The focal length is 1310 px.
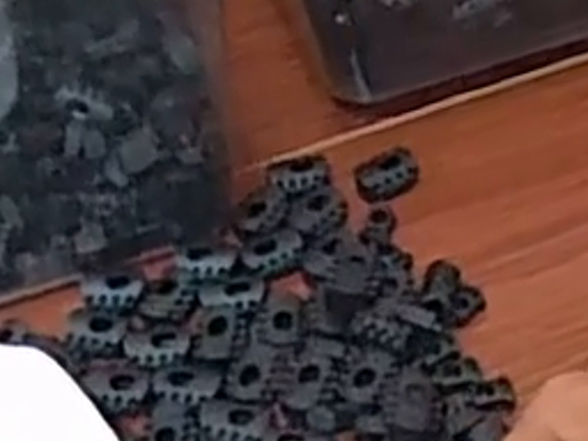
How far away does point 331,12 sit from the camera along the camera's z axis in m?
0.445

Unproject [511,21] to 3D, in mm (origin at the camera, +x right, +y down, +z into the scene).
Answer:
(78, -71, 471)

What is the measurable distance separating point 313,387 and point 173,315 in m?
0.056

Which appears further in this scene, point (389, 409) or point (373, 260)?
point (373, 260)

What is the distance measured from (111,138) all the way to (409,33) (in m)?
0.109

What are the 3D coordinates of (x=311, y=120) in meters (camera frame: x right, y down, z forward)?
(0.007, -0.038, 0.510)

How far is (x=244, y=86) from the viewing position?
51.2cm

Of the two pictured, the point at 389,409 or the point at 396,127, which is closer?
the point at 389,409

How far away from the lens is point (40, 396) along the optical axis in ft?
1.303

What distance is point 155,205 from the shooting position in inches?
17.88

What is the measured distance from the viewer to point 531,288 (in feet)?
1.405

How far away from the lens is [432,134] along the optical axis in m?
0.475

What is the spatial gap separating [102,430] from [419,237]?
128mm

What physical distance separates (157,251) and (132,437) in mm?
76

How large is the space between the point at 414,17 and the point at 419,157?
4.9 centimetres

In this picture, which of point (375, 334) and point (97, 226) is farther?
point (97, 226)

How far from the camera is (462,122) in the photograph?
481 millimetres

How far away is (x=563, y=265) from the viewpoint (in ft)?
1.420

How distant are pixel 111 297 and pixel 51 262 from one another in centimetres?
2.6

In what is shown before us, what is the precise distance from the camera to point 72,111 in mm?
461

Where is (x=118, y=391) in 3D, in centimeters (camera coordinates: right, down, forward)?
(-5.4, 5.3, 41.0)
